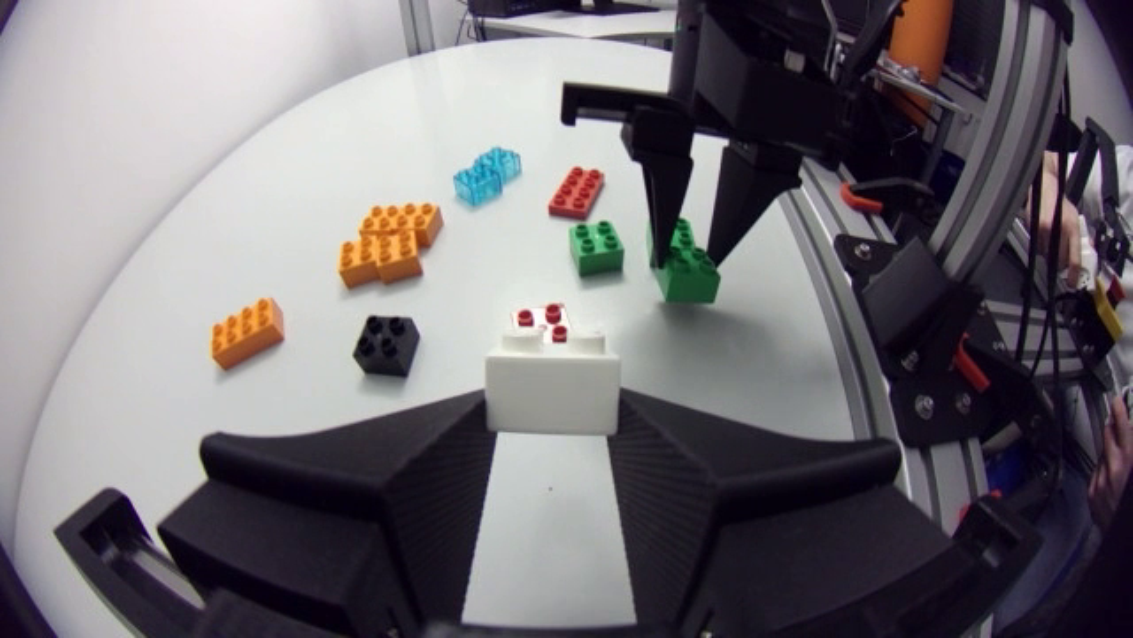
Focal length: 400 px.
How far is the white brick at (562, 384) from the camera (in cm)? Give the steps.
Actual size: about 3.3 cm
Endpoints: (485, 383), (620, 386)
Size in pixels = sqrt((620 - 485)^2 + (386 - 383)^2) = 135 px
Distance = focal length * actual size / size in pixels = 400 * 3.3 / 135 = 9.8 cm
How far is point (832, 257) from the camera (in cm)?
22.6
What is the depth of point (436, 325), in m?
0.253
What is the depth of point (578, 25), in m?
0.986
